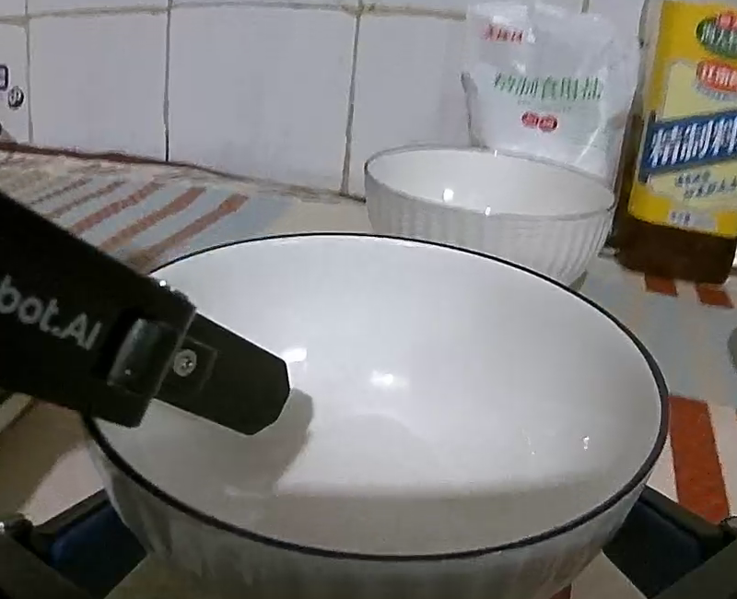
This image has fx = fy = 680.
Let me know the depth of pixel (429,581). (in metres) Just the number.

0.082

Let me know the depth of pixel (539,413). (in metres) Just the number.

0.158

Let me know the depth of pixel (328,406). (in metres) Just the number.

0.172

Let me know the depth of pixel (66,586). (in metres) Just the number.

0.069

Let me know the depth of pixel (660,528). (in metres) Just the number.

0.097

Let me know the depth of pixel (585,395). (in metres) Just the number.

0.148

